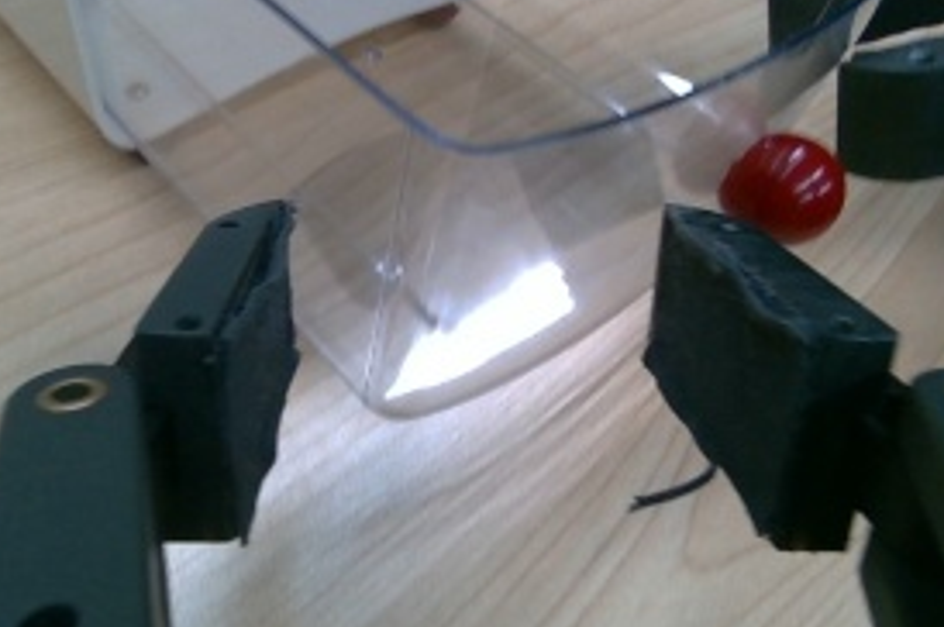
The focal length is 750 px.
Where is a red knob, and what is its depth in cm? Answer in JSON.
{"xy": [787, 184], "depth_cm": 9.6}
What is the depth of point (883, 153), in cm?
12.2
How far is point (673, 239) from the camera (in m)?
0.090
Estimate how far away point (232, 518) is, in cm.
7.3
